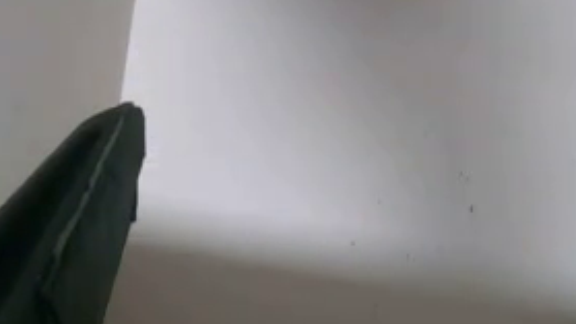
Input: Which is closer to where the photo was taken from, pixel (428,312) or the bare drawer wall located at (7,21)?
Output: bare drawer wall located at (7,21)
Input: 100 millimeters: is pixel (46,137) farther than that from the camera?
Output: Yes
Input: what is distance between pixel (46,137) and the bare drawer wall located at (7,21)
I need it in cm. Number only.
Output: 6.1
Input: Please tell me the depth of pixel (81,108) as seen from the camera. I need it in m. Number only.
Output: 0.354
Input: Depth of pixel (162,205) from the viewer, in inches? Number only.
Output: 15.6
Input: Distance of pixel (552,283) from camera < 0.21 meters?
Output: No
